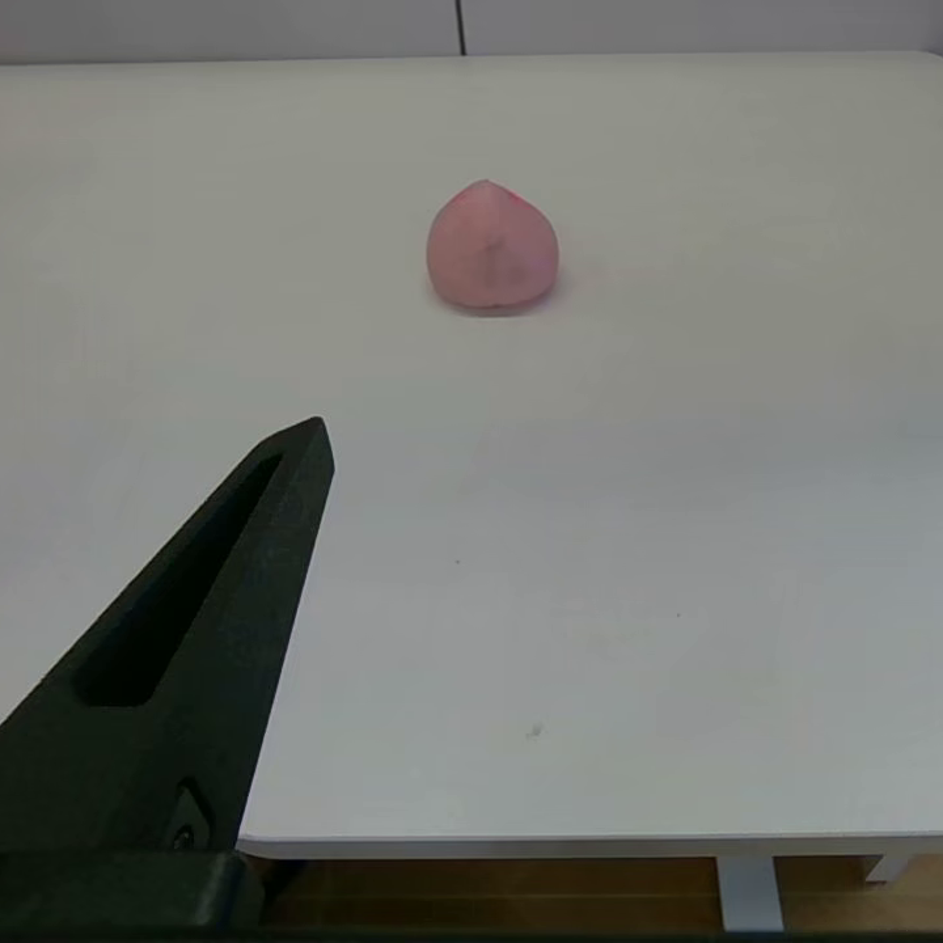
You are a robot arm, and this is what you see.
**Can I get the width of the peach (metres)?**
0.064 metres.

